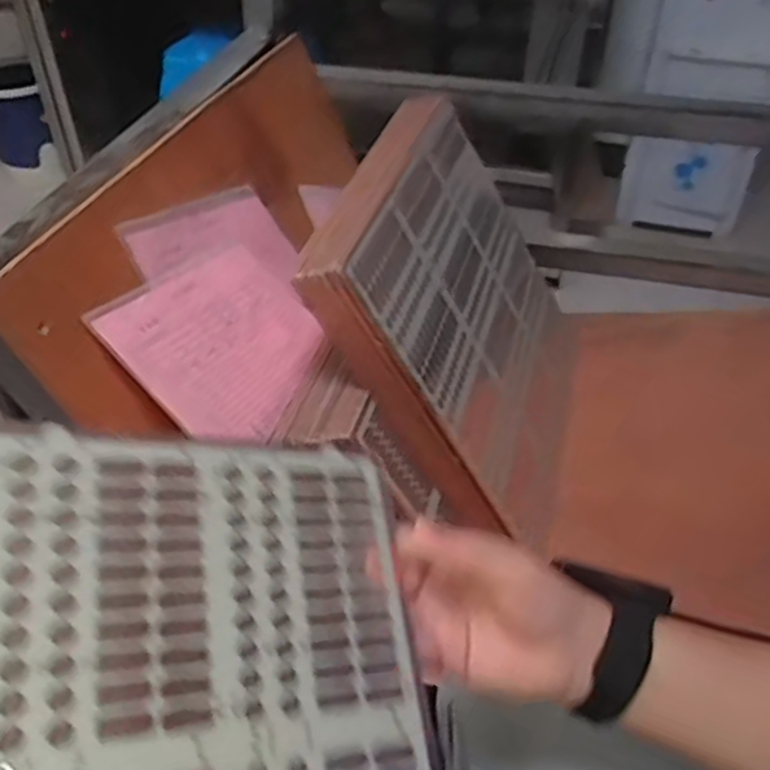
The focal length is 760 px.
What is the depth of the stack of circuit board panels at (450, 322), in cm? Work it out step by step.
Edges: (350, 181), (545, 545)
Actual span ≈ 43.5 cm
Span in the image = √((545 − 350)² + (545 − 181)²) = 413 px
Depth = focal length × actual span / span in the image = 760 × 43.5 / 413 = 80.0 cm
